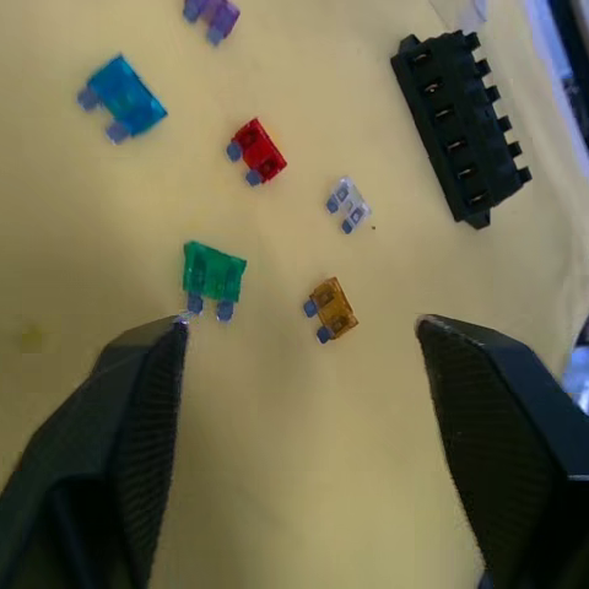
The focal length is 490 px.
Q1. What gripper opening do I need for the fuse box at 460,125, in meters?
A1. 0.04 meters

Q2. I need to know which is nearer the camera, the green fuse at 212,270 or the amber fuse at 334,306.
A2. the green fuse

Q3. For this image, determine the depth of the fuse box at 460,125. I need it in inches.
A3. 10 inches

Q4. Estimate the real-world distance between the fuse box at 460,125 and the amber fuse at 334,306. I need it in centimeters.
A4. 14 centimeters

